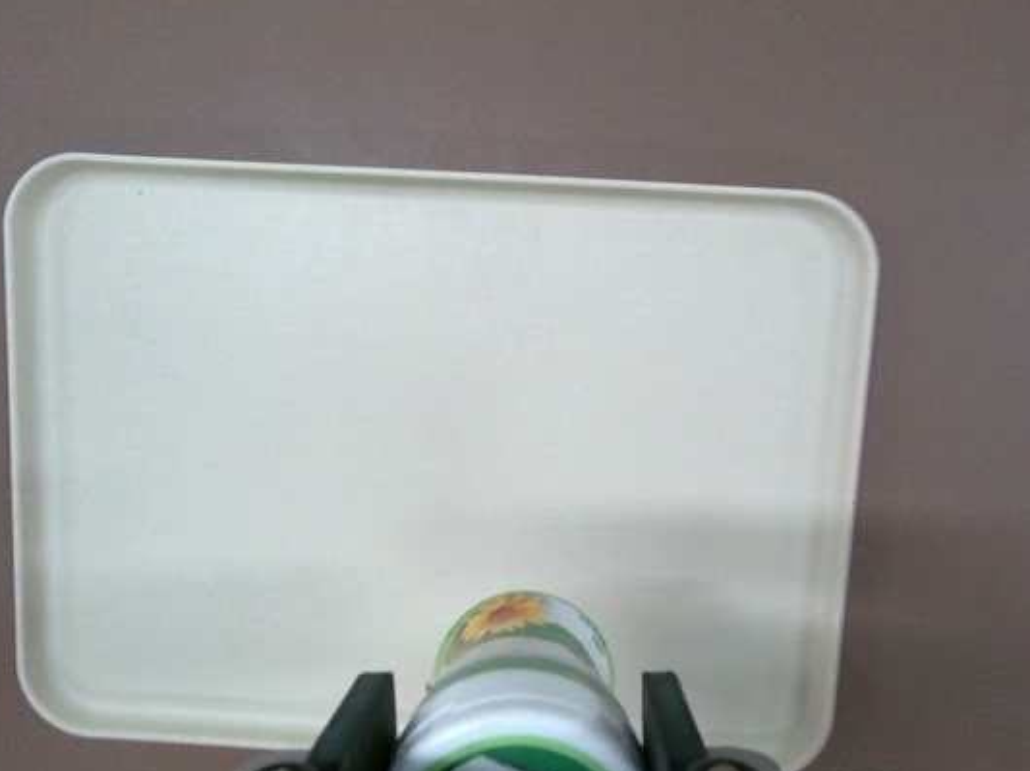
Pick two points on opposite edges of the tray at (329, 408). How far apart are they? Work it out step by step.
True size: about 39.4 cm
Opposite edges: (12, 442), (855, 485)
Size in pixels = sqrt((855 - 12)^2 + (485 - 442)^2) = 844 px
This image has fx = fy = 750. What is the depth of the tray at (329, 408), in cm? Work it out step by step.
Depth = focal length * true size / size in pixels = 750 * 39.4 / 844 = 35.0 cm
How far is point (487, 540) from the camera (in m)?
0.35
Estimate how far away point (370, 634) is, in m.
0.36
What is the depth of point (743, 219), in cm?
33.1
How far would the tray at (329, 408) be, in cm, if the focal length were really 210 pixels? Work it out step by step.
Depth = focal length * true size / size in pixels = 210 * 39.4 / 844 = 9.8 cm
